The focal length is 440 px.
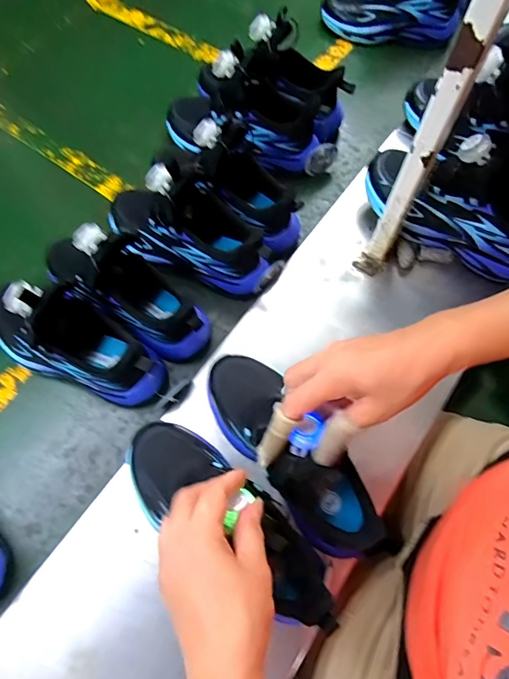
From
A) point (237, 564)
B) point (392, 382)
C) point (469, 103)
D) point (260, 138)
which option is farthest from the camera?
point (260, 138)

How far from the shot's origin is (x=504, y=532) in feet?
0.816

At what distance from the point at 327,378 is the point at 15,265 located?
479 mm

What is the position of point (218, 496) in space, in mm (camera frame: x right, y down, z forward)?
(-25, 108, 301)

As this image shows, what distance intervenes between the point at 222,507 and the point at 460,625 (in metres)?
0.155

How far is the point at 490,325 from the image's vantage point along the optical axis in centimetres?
30.3

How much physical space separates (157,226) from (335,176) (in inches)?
10.85

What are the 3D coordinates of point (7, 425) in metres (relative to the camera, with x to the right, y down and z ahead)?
(-0.274, 0.096, 0.486)

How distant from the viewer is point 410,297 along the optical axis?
534 millimetres

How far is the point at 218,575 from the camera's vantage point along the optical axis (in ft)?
0.836

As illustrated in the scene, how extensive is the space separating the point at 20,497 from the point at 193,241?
1.081 feet

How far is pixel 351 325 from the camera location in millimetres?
512

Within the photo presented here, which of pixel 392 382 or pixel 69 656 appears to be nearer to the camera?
pixel 392 382

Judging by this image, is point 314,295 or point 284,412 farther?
point 314,295

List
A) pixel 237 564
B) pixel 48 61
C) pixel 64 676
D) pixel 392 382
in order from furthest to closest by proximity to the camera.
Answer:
1. pixel 48 61
2. pixel 64 676
3. pixel 392 382
4. pixel 237 564

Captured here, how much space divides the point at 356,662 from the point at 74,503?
315mm

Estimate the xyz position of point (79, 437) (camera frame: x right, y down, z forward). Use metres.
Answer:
(-0.193, 0.108, 0.482)

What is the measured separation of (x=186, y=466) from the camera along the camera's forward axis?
0.394 metres

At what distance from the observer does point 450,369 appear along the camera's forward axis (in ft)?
1.020

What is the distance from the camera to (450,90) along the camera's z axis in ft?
1.089

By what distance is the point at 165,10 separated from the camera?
2.632ft

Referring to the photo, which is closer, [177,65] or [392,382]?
[392,382]

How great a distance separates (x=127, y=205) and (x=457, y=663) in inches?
20.70
